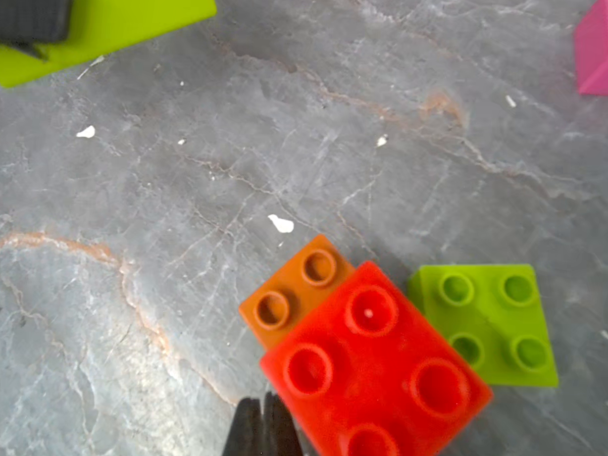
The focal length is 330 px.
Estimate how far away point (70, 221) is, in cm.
16.0
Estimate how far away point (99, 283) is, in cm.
14.7
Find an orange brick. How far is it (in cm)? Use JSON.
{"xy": [317, 269], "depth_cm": 9.1}
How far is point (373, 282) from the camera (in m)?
0.071
